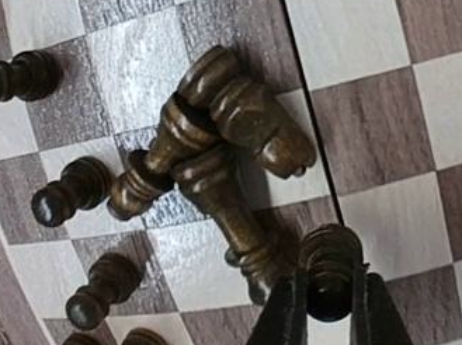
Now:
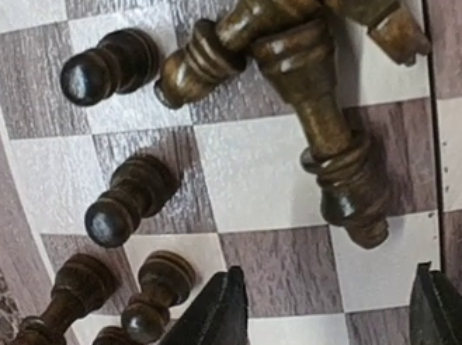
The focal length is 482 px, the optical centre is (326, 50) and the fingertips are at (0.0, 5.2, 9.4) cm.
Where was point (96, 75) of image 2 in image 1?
[56, 203]
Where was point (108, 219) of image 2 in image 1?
[83, 309]
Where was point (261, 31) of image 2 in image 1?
[178, 159]
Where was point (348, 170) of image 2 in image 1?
[262, 262]
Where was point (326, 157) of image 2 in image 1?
[242, 254]
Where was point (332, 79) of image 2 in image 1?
[236, 193]
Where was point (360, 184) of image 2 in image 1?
[274, 272]
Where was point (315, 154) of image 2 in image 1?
[235, 251]
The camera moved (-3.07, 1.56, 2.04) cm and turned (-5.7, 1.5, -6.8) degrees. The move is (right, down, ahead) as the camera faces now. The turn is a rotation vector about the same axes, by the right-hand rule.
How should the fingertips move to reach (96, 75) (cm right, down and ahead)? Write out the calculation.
Match in image 1: (56, 203)
Lens distortion: too large to triangulate
Depth by eye: about 8.7 cm
Right of the camera: about -4.5 cm
Down from the camera: about 0.5 cm
From the fingertips = (right, down, depth) - fingertips = (-4.5, 0.5, 8.7) - (0.0, 5.2, 9.4) = (-4.5, -4.7, -0.7) cm
Between the fingers? no
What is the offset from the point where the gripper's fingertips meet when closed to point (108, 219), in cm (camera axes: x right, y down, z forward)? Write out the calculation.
Match in image 1: (83, 309)
Lens distortion: too large to triangulate
Depth by eye: about 9.1 cm
Right of the camera: about -4.6 cm
Down from the camera: about 3.6 cm
From the fingertips = (right, down, depth) - fingertips = (-4.6, 3.6, 9.1) - (0.0, 5.2, 9.4) = (-4.6, -1.6, -0.3) cm
Between the fingers? maybe
